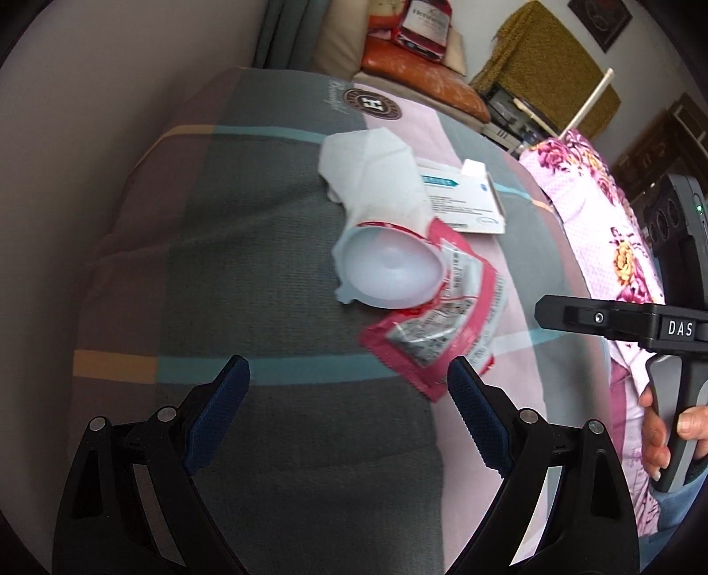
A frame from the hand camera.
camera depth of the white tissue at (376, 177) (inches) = 7.4
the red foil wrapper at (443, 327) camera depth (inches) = 5.6
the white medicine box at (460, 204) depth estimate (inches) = 8.3
